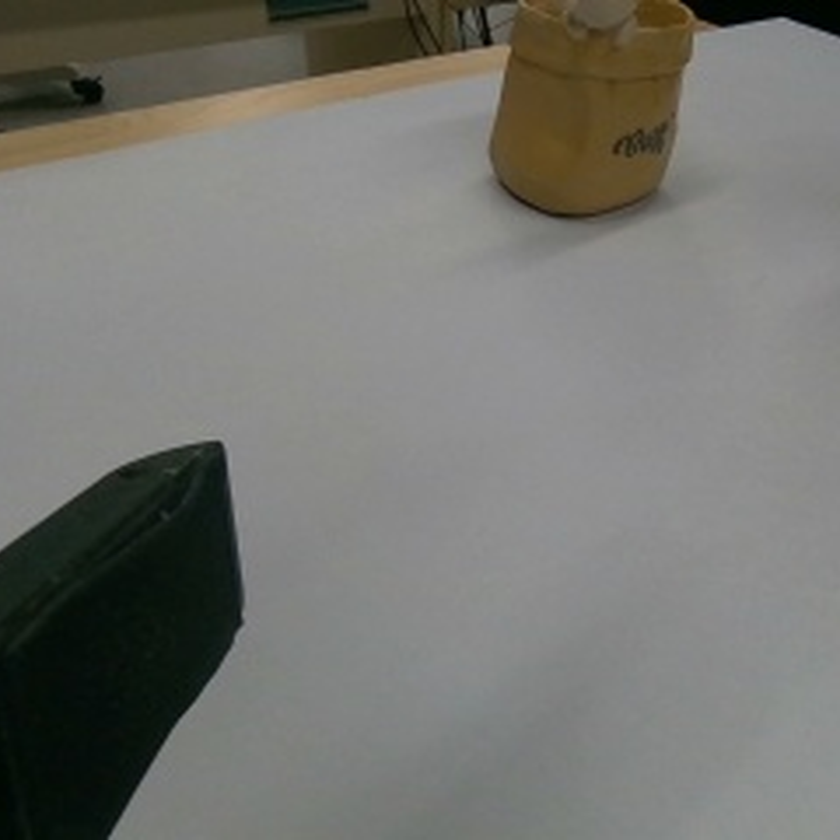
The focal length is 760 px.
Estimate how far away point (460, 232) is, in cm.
32.1
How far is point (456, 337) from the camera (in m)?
0.266
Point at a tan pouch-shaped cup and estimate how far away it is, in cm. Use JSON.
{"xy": [589, 96], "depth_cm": 30.0}
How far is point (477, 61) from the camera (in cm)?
52.1
